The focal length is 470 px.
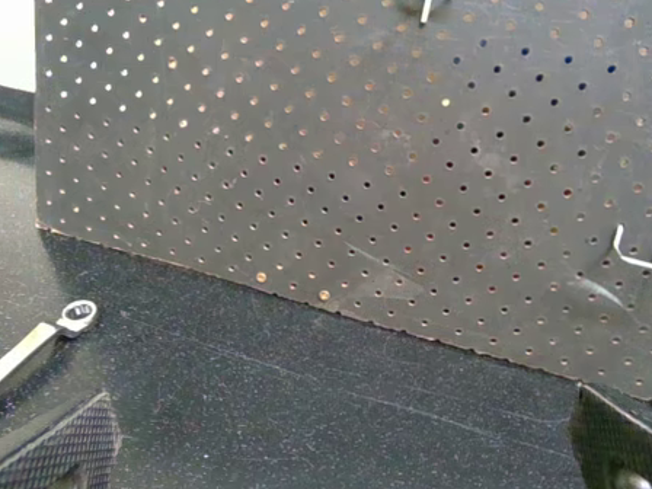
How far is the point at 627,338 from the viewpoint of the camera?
0.32m

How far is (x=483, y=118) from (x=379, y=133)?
69 mm

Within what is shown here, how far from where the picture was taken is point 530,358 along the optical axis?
345 millimetres

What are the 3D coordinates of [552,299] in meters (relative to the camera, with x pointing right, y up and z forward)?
(0.159, -0.038, 0.328)

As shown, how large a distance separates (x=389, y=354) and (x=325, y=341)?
47 mm

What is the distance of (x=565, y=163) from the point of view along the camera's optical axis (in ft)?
0.98

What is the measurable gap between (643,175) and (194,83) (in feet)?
1.01

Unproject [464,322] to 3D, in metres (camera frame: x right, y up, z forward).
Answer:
(0.103, -0.058, 0.348)

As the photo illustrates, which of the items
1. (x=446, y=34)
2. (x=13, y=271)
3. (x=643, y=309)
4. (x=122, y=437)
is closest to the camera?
(x=122, y=437)

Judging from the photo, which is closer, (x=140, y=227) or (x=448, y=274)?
(x=448, y=274)

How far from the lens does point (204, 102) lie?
344 mm

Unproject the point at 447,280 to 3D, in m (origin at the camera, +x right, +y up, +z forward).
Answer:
(0.088, -0.026, 0.342)

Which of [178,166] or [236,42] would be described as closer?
[236,42]

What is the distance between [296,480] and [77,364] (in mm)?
153

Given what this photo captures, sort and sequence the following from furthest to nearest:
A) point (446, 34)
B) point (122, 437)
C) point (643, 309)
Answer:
point (643, 309) → point (446, 34) → point (122, 437)

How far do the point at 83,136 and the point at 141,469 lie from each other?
26.1 centimetres

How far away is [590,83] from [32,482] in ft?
1.06

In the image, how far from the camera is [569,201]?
306mm

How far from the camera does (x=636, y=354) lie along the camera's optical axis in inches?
12.79

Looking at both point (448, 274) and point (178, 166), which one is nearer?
point (448, 274)

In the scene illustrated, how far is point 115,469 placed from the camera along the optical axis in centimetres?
24.0

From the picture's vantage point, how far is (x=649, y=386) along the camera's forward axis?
32.9 cm

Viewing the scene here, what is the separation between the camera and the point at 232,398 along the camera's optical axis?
0.945 feet
